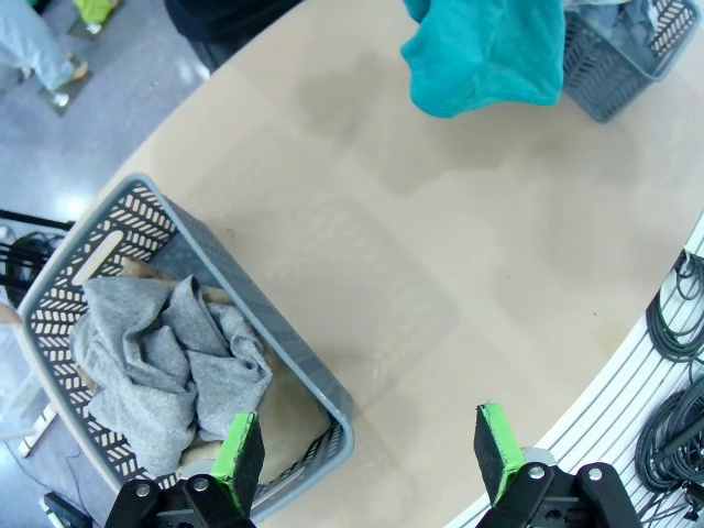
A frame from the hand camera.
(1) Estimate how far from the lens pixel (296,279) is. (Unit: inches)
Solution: 16.5 in.
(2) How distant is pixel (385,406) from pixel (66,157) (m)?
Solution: 1.845 m.
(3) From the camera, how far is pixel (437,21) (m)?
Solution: 0.186 m.
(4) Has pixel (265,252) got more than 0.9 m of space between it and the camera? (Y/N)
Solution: N.
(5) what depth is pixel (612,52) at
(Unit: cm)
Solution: 29.7 cm.
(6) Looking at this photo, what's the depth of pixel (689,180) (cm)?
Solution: 38.4 cm.
